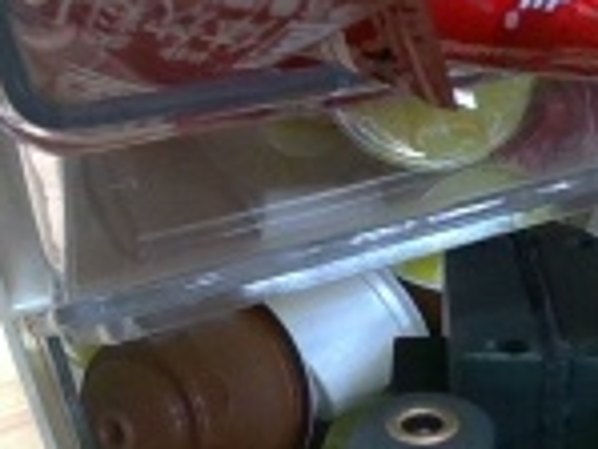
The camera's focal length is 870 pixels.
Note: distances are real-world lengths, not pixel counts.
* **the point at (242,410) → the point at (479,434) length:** 12.4 centimeters
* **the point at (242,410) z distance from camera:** 19.2 centimeters
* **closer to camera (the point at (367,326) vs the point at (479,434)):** the point at (479,434)
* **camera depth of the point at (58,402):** 16.6 centimeters
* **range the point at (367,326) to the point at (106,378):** 5.8 centimeters
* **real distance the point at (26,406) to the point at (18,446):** 1.4 centimeters
